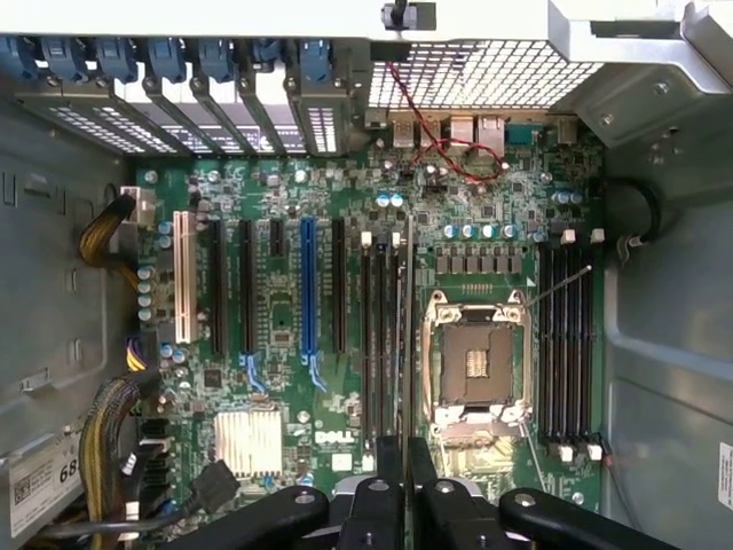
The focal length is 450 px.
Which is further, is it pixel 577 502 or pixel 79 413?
pixel 577 502

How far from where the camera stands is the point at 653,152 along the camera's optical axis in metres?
0.261

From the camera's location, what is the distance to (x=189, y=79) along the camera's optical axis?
0.195 meters

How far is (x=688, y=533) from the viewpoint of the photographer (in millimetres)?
238

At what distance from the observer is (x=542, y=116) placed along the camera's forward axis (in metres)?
0.285

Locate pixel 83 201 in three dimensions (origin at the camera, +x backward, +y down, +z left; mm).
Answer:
(-255, -45, 161)

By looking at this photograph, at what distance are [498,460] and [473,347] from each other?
84 millimetres

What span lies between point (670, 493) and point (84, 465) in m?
0.318

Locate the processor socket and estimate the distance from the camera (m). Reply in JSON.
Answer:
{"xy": [475, 362], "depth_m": 0.315}

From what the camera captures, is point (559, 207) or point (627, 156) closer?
point (627, 156)

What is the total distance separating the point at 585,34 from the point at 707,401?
0.185m

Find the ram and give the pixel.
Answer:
[409, 344]

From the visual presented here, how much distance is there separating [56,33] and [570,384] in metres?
0.338

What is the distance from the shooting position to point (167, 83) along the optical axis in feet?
0.643

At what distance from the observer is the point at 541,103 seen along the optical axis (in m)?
0.267

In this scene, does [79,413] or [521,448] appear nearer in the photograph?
[79,413]

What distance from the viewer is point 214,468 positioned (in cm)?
26.8

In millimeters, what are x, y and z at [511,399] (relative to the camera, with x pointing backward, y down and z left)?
(-317, 84, -103)

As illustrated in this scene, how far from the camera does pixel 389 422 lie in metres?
0.313
